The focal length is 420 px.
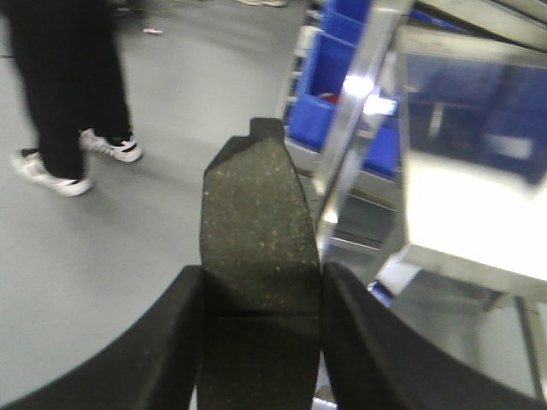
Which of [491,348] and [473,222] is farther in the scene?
[491,348]

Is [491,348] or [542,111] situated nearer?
[542,111]

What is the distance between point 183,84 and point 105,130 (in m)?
0.61

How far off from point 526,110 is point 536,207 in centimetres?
23.1

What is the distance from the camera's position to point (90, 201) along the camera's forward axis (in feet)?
4.66

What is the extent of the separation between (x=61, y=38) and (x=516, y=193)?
1.00 m

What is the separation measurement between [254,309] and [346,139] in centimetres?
86.4

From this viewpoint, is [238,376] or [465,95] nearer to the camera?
[238,376]

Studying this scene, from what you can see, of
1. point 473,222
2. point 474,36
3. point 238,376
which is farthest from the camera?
point 474,36

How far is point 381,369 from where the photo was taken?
0.07 m

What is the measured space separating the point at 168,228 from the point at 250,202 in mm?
1323

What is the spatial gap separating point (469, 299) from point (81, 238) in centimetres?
123.5

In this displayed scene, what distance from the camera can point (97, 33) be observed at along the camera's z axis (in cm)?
111.6

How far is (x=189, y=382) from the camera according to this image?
0.310 feet

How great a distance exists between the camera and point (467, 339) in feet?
4.14

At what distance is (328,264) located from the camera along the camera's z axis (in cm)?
11.3

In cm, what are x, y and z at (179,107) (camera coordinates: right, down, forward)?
(-36.7, -34.8, 183.6)

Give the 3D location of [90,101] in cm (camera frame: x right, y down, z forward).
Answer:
(-52.4, -26.1, 128.4)

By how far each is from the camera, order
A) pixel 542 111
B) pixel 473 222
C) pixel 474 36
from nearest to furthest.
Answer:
1. pixel 473 222
2. pixel 542 111
3. pixel 474 36

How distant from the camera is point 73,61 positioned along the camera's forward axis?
1.08 m

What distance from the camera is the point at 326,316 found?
4.29 inches

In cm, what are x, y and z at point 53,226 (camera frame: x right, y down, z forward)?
(-65.8, 12.4, 133.3)

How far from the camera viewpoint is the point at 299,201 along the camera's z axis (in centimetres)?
11.6
